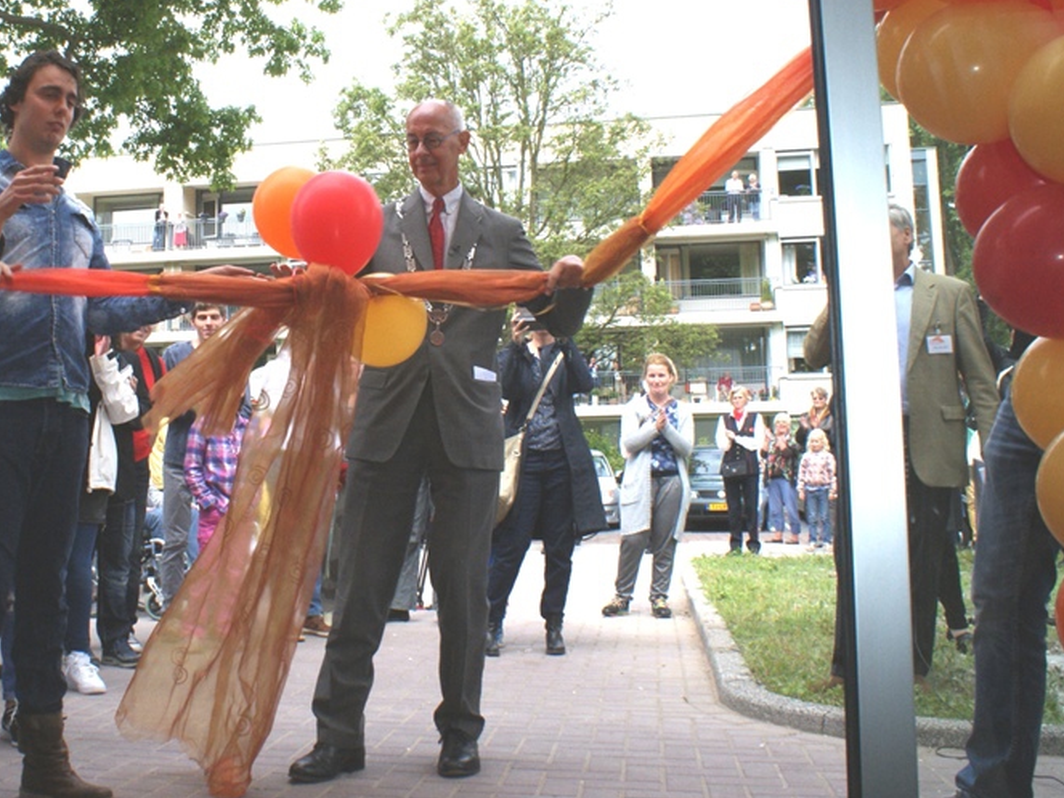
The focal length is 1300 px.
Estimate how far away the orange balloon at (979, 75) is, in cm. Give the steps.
Endpoints: (908, 38), (1057, 37)
True size: about 26.1 cm
Size in pixels = sqrt((1057 - 908)^2 + (38 - 37)^2) = 149 px
Distance = focal length * true size / size in pixels = 1300 * 26.1 / 149 = 227.7 cm
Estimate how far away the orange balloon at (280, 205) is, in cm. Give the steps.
Endpoints: (299, 166), (283, 256)
True size: about 28.2 cm
Size in pixels = sqrt((299 - 283)^2 + (256 - 166)^2) = 91 px
Distance = focal length * true size / size in pixels = 1300 * 28.2 / 91 = 402.9 cm
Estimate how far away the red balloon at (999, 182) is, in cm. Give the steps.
Endpoints: (956, 210), (1020, 155)
True size: about 15.5 cm
Size in pixels = sqrt((1020 - 956)^2 + (210 - 155)^2) = 84 px
Distance = focal length * true size / size in pixels = 1300 * 15.5 / 84 = 239.9 cm
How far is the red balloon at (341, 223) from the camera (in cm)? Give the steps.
Endpoints: (345, 170), (345, 274)
True size: about 29.6 cm
Size in pixels = 274 - 170 = 104 px
Distance = focal length * true size / size in pixels = 1300 * 29.6 / 104 = 370.0 cm
